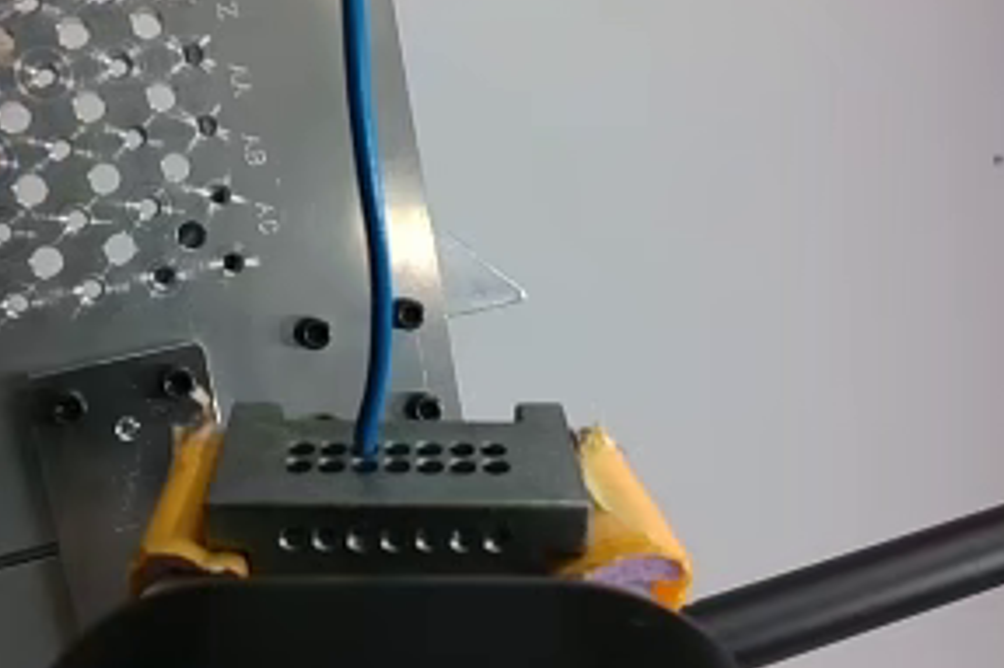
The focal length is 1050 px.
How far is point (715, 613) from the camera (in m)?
0.402
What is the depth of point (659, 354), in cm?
37.8
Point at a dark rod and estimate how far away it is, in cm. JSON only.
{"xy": [928, 557], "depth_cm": 42.2}
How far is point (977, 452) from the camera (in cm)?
42.9
